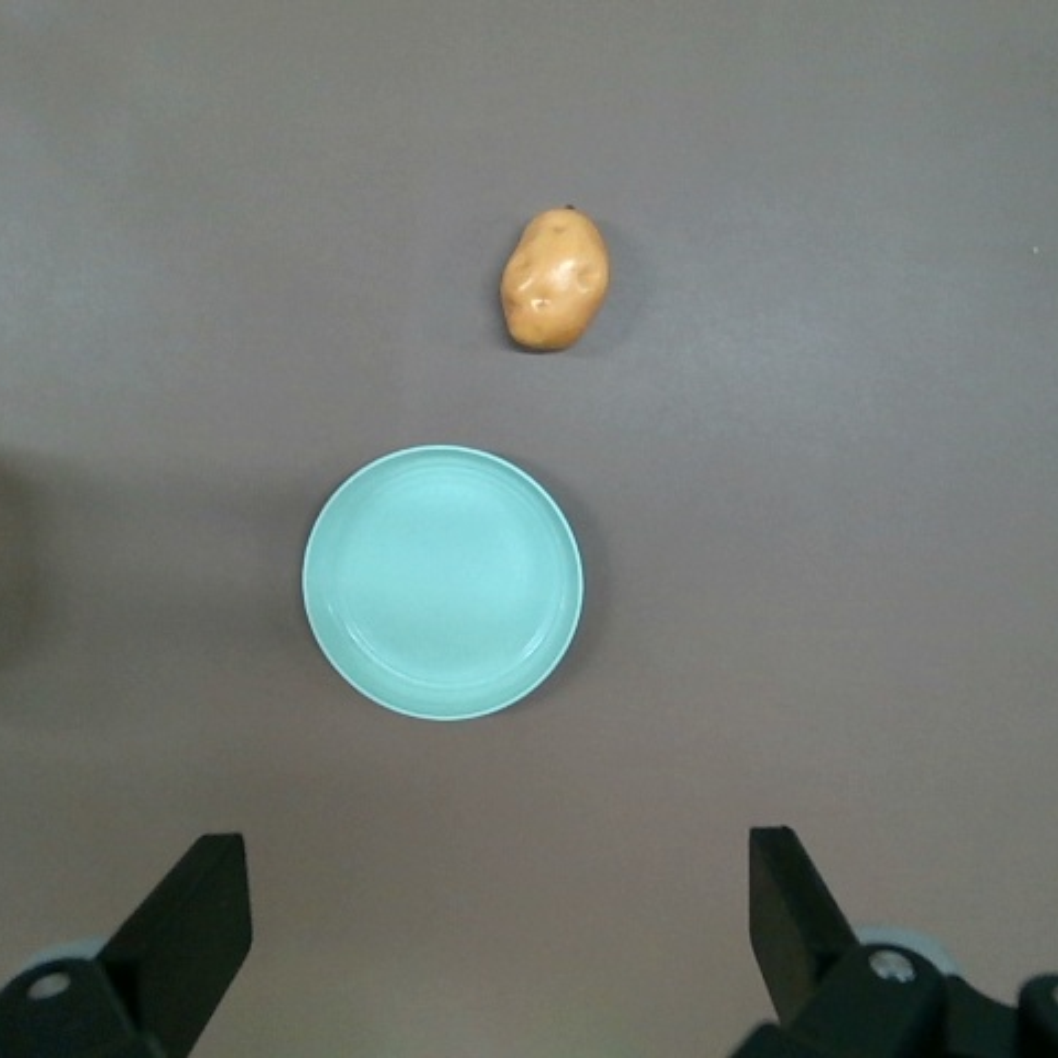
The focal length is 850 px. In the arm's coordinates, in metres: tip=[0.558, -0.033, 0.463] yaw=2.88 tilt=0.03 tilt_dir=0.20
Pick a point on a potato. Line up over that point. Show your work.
Potato: pixel (558, 265)
Where the gripper would land: (569, 512)
Gap right in the picture ≈ -0.002 m
Gap up in the picture ≈ 0.164 m
Picture right, in the arm's axes = (cos(yaw), sin(yaw)) = (cos(2.88), sin(2.88)) = (-0.966, 0.259)
Picture up, in the arm's axes = (-sin(yaw), cos(yaw)) = (-0.259, -0.966)
Move = gap right * picture right + gap up * picture up = -0.002 * (-0.966, 0.259) + 0.164 * (-0.259, -0.966) = (-0.041, -0.159) m
Target = tip + move = (0.558, -0.033) + (-0.041, -0.159) = (0.517, -0.192) m
Distance to move = sqrt((-0.041)^2 + (-0.159)^2) = 0.164 m
Already lined up (within 0.02 m)? 0.164 >= 0.02, so no
